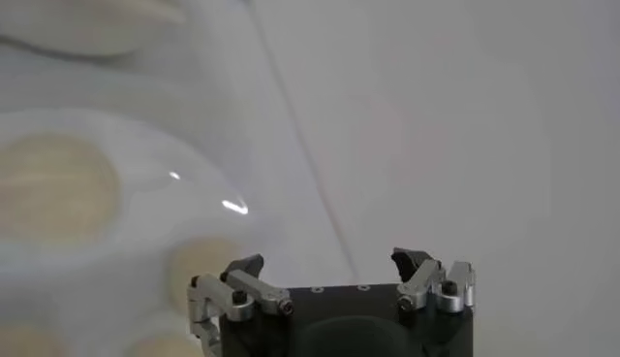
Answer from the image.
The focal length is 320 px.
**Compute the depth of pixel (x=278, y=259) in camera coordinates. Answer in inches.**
Around 17.6 in.

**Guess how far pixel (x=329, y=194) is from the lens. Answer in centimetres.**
About 60.5 cm from the camera.

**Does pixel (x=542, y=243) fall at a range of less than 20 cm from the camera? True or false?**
False.

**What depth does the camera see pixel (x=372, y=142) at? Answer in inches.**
21.7 in from the camera.

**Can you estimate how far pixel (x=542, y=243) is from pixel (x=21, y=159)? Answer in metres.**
I'd say 0.586 m.

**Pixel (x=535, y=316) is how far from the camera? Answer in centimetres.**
I'd estimate 46.0 cm.

